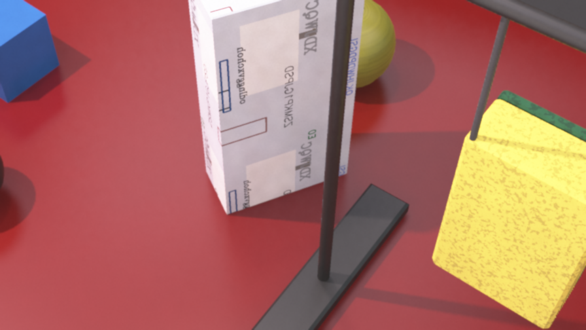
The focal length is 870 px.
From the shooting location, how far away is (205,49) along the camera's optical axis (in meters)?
0.480

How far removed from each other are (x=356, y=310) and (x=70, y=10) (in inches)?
13.74

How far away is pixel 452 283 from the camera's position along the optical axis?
55.0cm

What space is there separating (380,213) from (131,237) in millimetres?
164

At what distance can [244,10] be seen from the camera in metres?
0.449

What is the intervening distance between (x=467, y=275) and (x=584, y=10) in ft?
2.076

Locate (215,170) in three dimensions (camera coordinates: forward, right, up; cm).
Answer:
(56.8, -5.1, -0.4)

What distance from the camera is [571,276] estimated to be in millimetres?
390

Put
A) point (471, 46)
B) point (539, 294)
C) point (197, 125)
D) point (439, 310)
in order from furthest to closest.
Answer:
point (471, 46) > point (197, 125) > point (439, 310) > point (539, 294)

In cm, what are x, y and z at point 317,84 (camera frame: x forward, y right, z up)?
(51.7, 1.5, 4.8)

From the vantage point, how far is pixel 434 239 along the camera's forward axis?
57.0 centimetres

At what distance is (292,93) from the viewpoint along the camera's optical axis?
51.4 centimetres

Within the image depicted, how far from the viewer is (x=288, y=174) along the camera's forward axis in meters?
0.574

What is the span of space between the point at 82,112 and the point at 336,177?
0.256m

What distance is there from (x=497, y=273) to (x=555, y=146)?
8.1 centimetres

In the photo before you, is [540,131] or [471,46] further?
[471,46]

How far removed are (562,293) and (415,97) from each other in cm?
27.2

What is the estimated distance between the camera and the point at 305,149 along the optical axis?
561 millimetres

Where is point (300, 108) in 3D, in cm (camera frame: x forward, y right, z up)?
(52.7, 0.5, 3.4)

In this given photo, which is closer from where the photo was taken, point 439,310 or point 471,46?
point 439,310

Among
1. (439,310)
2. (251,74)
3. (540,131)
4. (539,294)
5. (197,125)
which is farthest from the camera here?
(197,125)

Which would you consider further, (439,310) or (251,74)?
(439,310)

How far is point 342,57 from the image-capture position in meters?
0.385
